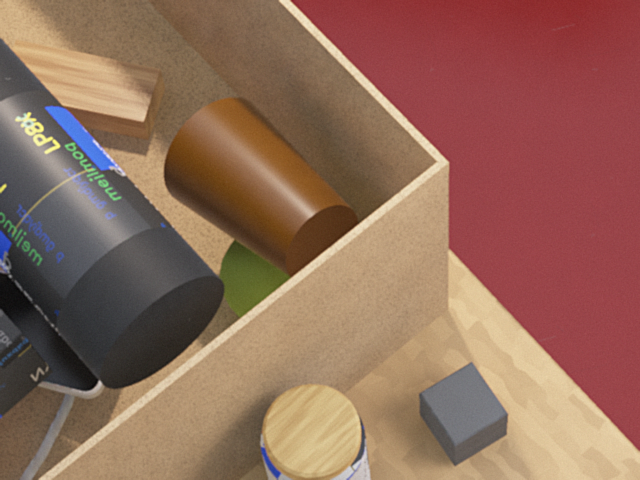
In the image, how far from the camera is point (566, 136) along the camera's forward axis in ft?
7.504

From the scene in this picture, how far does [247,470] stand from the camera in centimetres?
137.4

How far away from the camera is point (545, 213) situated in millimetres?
2253

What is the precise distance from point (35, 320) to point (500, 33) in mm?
1050

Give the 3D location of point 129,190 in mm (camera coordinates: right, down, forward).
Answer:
(-107, -28, 1217)

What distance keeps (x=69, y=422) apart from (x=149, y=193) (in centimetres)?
16.8

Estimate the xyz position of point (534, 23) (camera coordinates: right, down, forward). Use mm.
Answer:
(232, -234, 2344)

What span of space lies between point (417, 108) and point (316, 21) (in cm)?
15.3

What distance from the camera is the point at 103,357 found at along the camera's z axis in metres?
1.180

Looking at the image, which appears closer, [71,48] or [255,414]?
[255,414]

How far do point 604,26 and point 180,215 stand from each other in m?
0.997

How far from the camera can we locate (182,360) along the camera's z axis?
140.8cm

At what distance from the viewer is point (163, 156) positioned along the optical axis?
146.8 cm

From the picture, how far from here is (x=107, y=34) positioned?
150.9 cm

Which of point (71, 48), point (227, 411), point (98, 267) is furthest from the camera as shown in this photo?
point (71, 48)

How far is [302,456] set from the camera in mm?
1254

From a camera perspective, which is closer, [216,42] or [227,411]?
[227,411]

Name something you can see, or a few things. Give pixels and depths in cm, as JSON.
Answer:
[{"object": "jar", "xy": [314, 437], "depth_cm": 125.9}]
